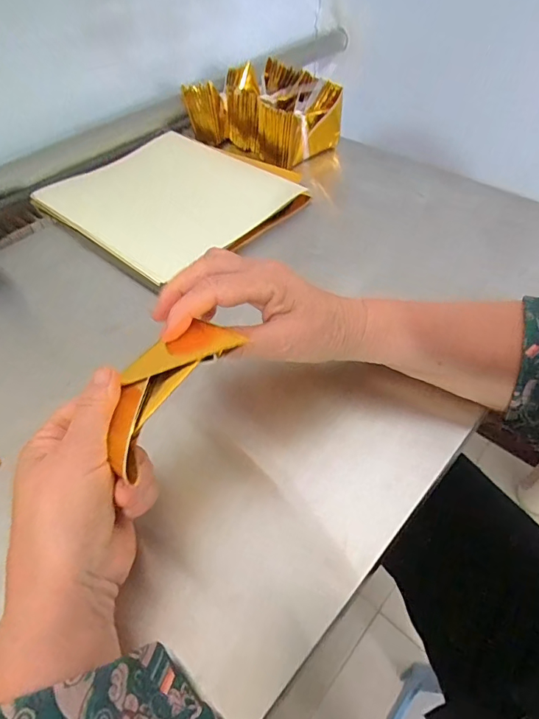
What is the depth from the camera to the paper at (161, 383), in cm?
27.7
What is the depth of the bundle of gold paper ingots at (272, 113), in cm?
62.1
